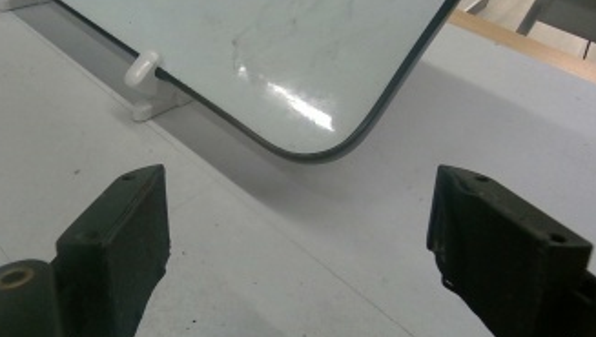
Is the spot at x=556, y=90 or is the spot at x=64, y=288 the farther one from the camera?
Answer: the spot at x=556, y=90
If you measured from the camera, would the spot at x=595, y=10 or the spot at x=414, y=210 be closer?
Answer: the spot at x=414, y=210
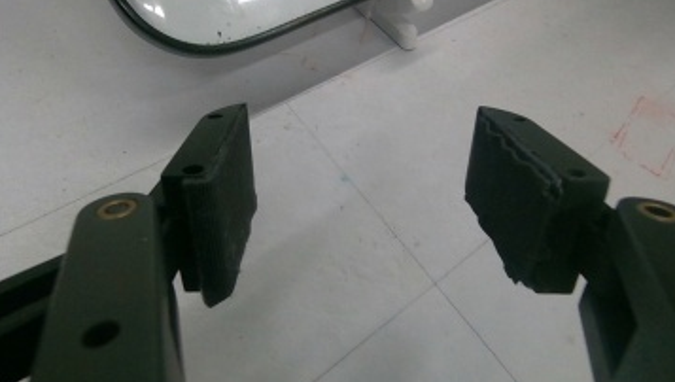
Is the spot at x=129, y=235 or is the spot at x=388, y=275 the farther one from the camera?
Answer: the spot at x=388, y=275
